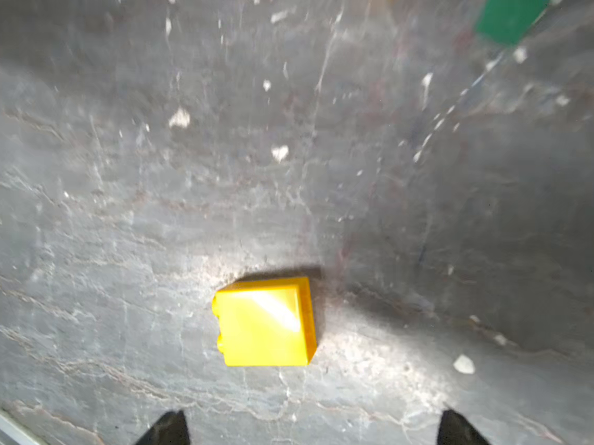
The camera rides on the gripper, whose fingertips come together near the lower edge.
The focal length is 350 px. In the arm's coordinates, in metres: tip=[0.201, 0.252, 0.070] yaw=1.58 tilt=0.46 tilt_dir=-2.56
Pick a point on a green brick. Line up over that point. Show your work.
Green brick: pixel (499, 16)
Going straight down, the gripper lands at: (355, 340)
Gap right in the image ≈ 0.049 m
Gap up in the image ≈ 0.115 m
Image right, in the arm's axes = (cos(yaw), sin(yaw)) = (cos(1.58), sin(1.58)) = (-0.009, 1.000)
Image up, in the arm's axes = (-sin(yaw), cos(yaw)) = (-1.000, -0.009)
Move = gap right × image right + gap up × image up = 0.049 × (-0.009, 1.000) + 0.115 × (-1.000, -0.009) = (-0.115, 0.048) m
Goal = tip + move = (0.201, 0.252) + (-0.115, 0.048) = (0.086, 0.300) m
Length of the move = √((-0.115)² + 0.048²) = 0.125 m
Lined up already (within 0.02 m)? 0.125 ≥ 0.02, so no
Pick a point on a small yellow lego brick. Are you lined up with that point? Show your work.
Small yellow lego brick: pixel (263, 311)
Going straight down, the gripper lands at: (355, 340)
Gap right in the image ≈ -0.036 m
Gap up in the image ≈ 0.014 m
Image right, in the arm's axes = (cos(yaw), sin(yaw)) = (cos(1.58), sin(1.58)) = (-0.009, 1.000)
Image up, in the arm's axes = (-sin(yaw), cos(yaw)) = (-1.000, -0.009)
Move = gap right × image right + gap up × image up = -0.036 × (-0.009, 1.000) + 0.014 × (-1.000, -0.009) = (-0.014, -0.036) m
Goal = tip + move = (0.201, 0.252) + (-0.014, -0.036) = (0.187, 0.216) m
Length of the move = √((-0.014)² + (-0.036)²) = 0.039 m
Lined up (within 0.02 m)? 0.039 ≥ 0.02, so no
